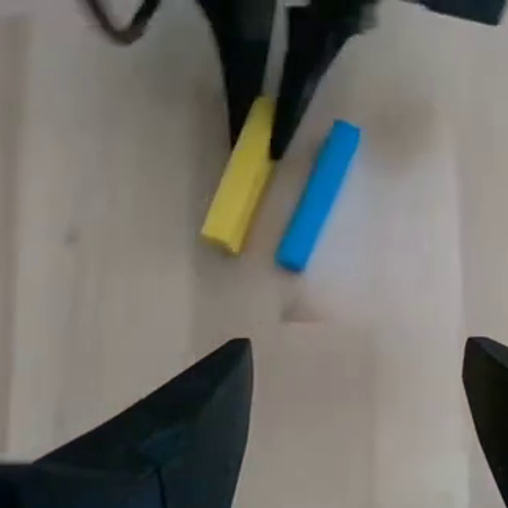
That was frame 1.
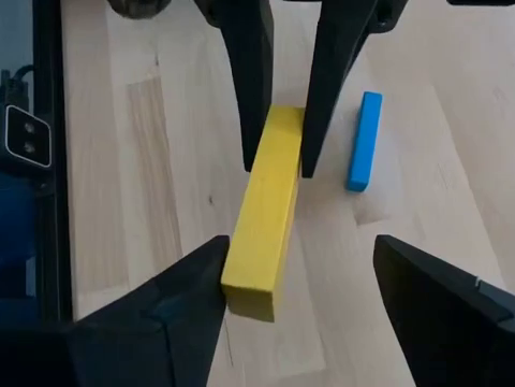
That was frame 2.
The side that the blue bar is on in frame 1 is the right.
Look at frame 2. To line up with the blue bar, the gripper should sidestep right.
